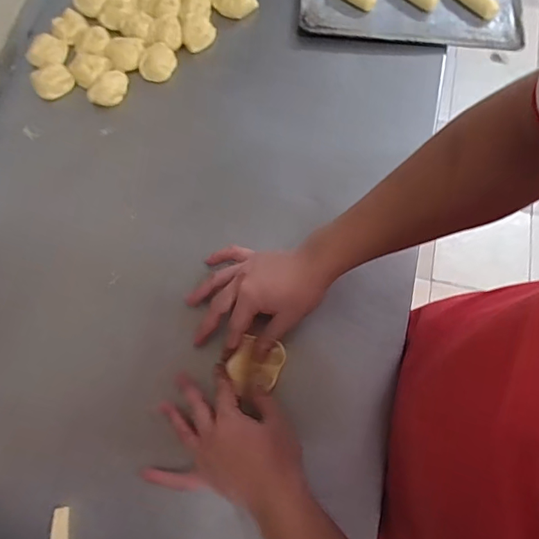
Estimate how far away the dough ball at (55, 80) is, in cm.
63.5
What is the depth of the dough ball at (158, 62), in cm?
64.6
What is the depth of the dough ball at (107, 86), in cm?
63.3
